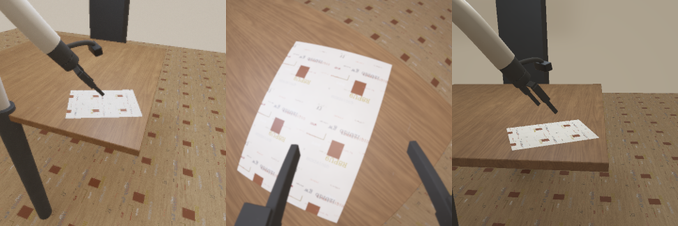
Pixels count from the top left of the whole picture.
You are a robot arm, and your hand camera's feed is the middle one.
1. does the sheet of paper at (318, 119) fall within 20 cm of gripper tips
Yes
